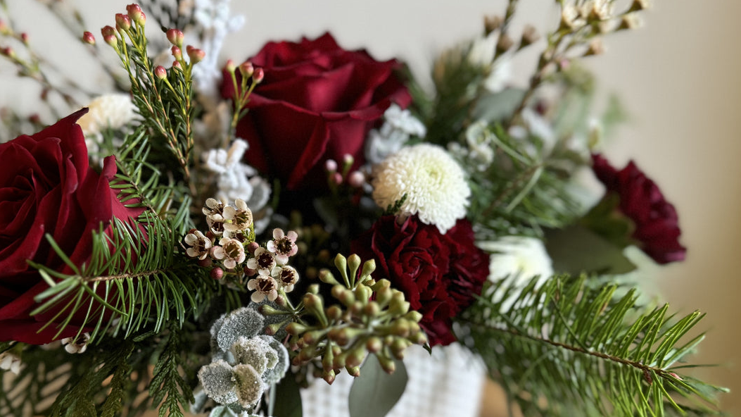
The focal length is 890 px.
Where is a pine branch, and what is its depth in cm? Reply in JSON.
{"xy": [587, 349], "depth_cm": 46.4}
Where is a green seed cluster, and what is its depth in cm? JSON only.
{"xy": [350, 321], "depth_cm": 39.0}
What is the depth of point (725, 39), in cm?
77.0
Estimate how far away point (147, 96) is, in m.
0.437
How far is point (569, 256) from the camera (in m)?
0.562
